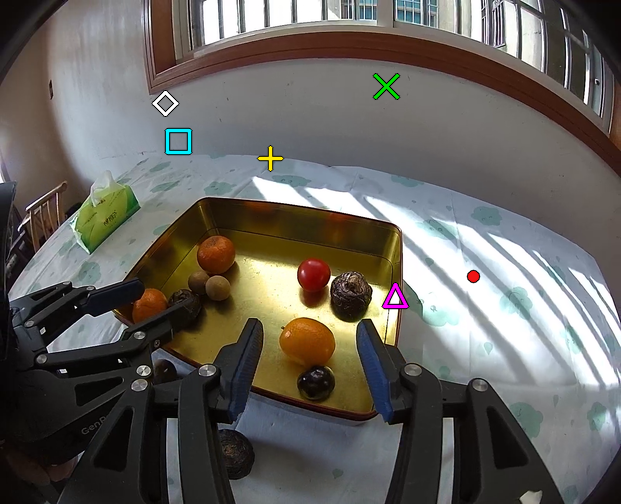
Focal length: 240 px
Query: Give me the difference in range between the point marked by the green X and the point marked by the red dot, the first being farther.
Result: About 14.5 centimetres
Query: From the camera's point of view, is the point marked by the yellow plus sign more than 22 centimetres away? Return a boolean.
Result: True
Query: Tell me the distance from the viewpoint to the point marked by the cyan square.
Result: About 68.1 centimetres
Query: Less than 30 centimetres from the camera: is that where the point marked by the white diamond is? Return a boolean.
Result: False
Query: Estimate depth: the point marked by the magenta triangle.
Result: About 19.2 centimetres
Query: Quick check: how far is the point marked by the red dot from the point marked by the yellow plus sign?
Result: About 41.9 centimetres
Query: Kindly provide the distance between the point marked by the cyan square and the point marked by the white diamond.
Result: About 16.2 centimetres
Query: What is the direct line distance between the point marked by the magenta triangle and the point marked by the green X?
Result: About 44.5 centimetres
